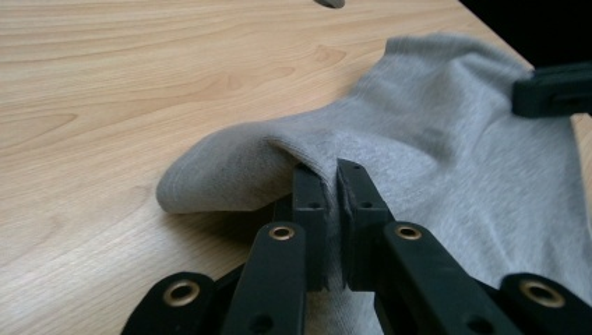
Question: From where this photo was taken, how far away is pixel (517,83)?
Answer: 18.7 centimeters

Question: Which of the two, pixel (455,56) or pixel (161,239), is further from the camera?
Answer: pixel (455,56)

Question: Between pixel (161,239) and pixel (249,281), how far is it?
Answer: 12.2 centimeters

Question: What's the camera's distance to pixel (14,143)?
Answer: 16.2 centimeters

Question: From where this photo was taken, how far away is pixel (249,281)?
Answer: 5.7 centimeters

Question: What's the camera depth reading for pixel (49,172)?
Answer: 16.0 centimeters

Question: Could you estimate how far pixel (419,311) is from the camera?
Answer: 5.3 centimeters

